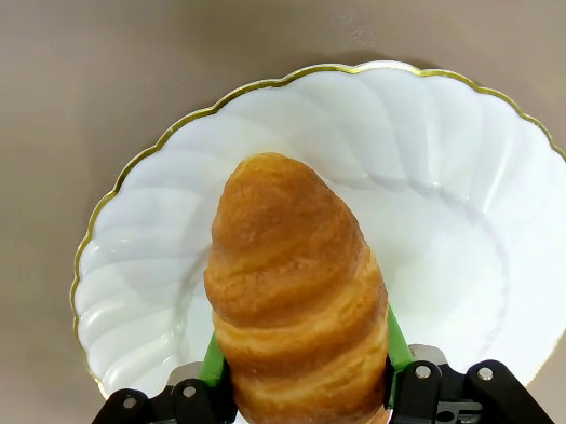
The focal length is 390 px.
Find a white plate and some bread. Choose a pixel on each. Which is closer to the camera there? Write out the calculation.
White plate: pixel (457, 186), depth ≈ 12.2 cm
Bread: pixel (296, 289), depth ≈ 9.6 cm
Compare the depths: 9.6 < 12.2
Closer to the camera: bread
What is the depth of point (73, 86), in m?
0.109
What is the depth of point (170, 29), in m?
0.104
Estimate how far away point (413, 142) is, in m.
0.113
